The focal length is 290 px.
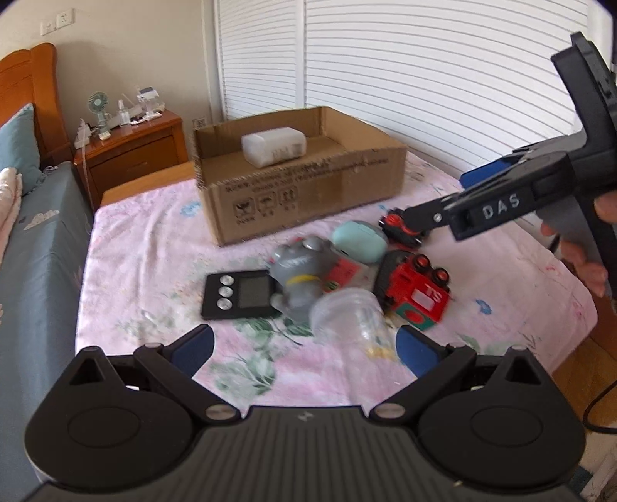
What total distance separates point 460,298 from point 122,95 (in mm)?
1551

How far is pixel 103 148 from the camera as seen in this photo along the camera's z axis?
2.729 feet

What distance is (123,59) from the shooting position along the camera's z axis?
3.016ft

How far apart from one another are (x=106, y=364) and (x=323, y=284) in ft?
0.595

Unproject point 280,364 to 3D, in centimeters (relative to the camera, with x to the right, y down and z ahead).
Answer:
(-1.9, 8.0, 21.0)

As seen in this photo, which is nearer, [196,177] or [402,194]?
[196,177]

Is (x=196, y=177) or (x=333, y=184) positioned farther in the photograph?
(x=333, y=184)

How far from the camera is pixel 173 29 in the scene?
980mm

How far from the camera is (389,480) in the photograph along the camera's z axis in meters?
0.037

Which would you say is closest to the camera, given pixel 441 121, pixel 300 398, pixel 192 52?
pixel 300 398

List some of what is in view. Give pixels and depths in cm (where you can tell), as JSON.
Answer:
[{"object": "pink floral cloth", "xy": [154, 270], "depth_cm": 28.3}, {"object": "clear plastic cup", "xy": [347, 317]}, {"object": "white cotton swab container", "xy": [274, 147], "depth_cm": 39.9}, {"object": "black timer", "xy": [241, 295], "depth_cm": 24.9}, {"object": "teal case", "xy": [359, 241], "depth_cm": 28.2}, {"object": "grey figurine", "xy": [299, 270], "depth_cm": 22.1}]

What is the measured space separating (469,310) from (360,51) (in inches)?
25.93

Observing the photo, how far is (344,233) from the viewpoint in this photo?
29.1 centimetres

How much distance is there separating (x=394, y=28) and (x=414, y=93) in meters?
0.166

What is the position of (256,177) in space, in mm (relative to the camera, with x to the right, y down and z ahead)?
(-47, -79, 268)

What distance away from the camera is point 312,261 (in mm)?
222

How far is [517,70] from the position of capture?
32.0 centimetres

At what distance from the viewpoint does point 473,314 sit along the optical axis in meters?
0.234
